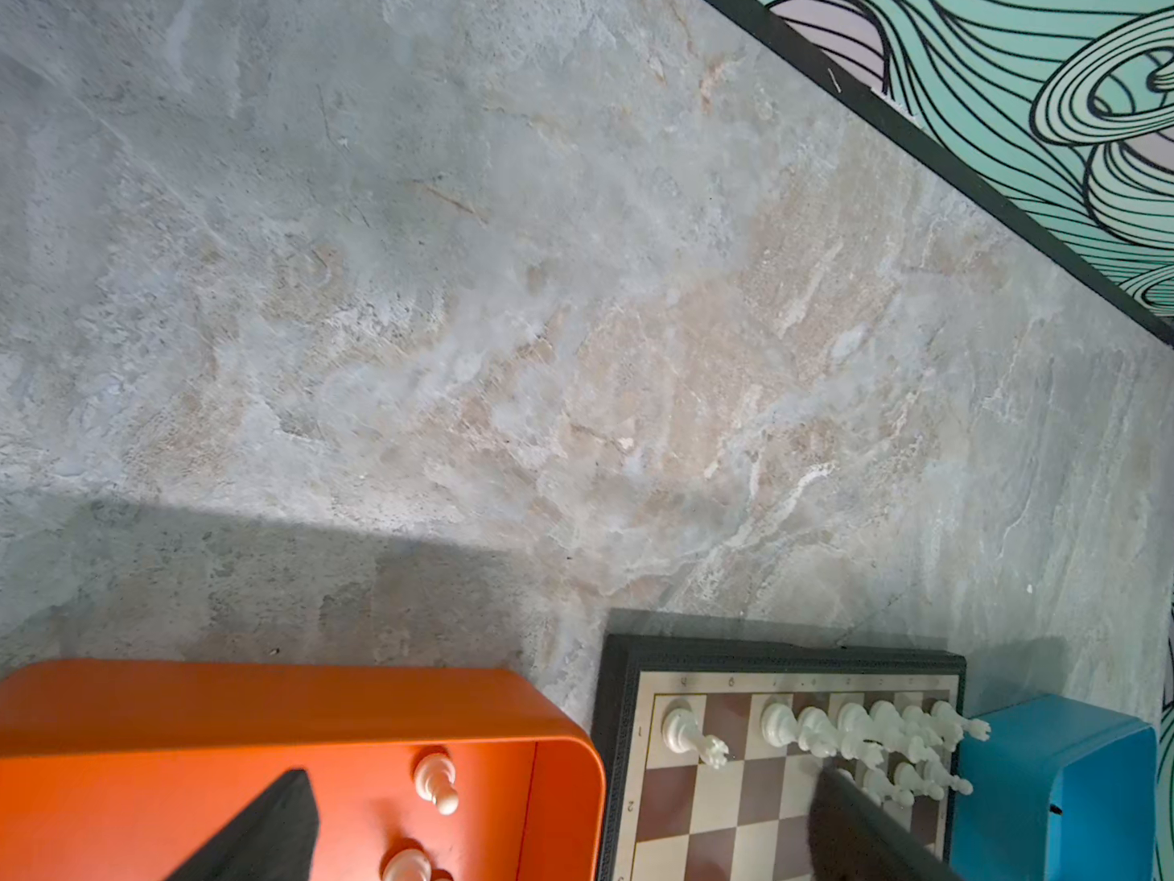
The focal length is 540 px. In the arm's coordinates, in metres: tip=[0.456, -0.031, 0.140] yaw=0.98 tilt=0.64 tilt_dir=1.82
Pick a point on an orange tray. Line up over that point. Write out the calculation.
Orange tray: at (11, 835)
Going straight down, the gripper lands at: (407, 623)
Error right in the image ≈ -0.114 m
Error up in the image ≈ -0.043 m
Image right, in the arm's axes = (cos(yaw), sin(yaw)) = (cos(0.98), sin(0.98)) = (0.557, 0.830)
Image up, in the arm's axes = (-sin(yaw), cos(yaw)) = (-0.830, 0.557)
Move = error right × image right + error up × image up = -0.114 × (0.557, 0.830) + (-0.043) × (-0.830, 0.557) = (-0.028, -0.119) m
New position = tip + move = (0.456, -0.031) + (-0.028, -0.119) = (0.428, -0.150) m
Length of the move = √((-0.028)² + (-0.119)²) = 0.122 m
Already lined up (within 0.02 m)? 0.122 ≥ 0.02, so no
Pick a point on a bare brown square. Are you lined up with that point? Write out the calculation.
Bare brown square: at (709, 858)
Going straight down, the gripper lands at: (407, 623)
Error right in the image ≈ 0.140 m
Error up in the image ≈ -0.121 m
Image right, in the arm's axes = (cos(yaw), sin(yaw)) = (cos(0.98), sin(0.98)) = (0.557, 0.830)
Image up, in the arm's axes = (-sin(yaw), cos(yaw)) = (-0.830, 0.557)
Move = error right × image right + error up × image up = 0.140 × (0.557, 0.830) + (-0.121) × (-0.830, 0.557) = (0.178, 0.049) m
New position = tip + move = (0.456, -0.031) + (0.178, 0.049) = (0.634, 0.018) m
Length of the move = √(0.178² + 0.049²) = 0.185 m
Lined up (within 0.02 m)? 0.185 ≥ 0.02, so no
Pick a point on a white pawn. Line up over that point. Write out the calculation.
White pawn: at (681, 727)
Going straight down, the gripper lands at: (407, 623)
Error right in the image ≈ 0.116 m
Error up in the image ≈ -0.052 m
Image right, in the arm's axes = (cos(yaw), sin(yaw)) = (cos(0.98), sin(0.98)) = (0.557, 0.830)
Image up, in the arm's axes = (-sin(yaw), cos(yaw)) = (-0.830, 0.557)
Move = error right × image right + error up × image up = 0.116 × (0.557, 0.830) + (-0.052) × (-0.830, 0.557) = (0.108, 0.067) m
New position = tip + move = (0.456, -0.031) + (0.108, 0.067) = (0.564, 0.036) m
Length of the move = √(0.108² + 0.067²) = 0.127 m
Already lined up (within 0.02 m)? 0.127 ≥ 0.02, so no
